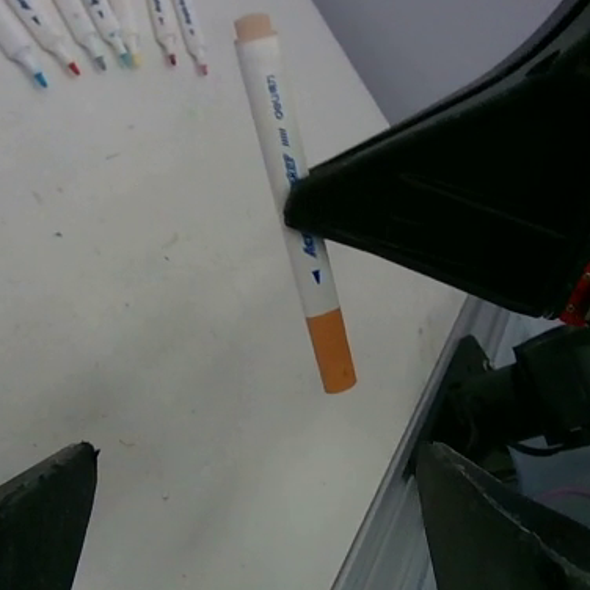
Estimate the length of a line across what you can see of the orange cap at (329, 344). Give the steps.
Actual size ≈ 2.8 cm
Edges: (323, 315), (341, 391)
Apparent size = √((341 − 323)² + (391 − 315)²) = 78 px
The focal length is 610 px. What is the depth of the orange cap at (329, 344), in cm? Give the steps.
Depth = focal length × actual size / apparent size = 610 × 2.8 / 78 = 21.9 cm
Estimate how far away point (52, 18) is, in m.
0.353
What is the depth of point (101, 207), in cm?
33.2
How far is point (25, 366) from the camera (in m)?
0.269
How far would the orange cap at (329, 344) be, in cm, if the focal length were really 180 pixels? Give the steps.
Depth = focal length × actual size / apparent size = 180 × 2.8 / 78 = 6.5 cm
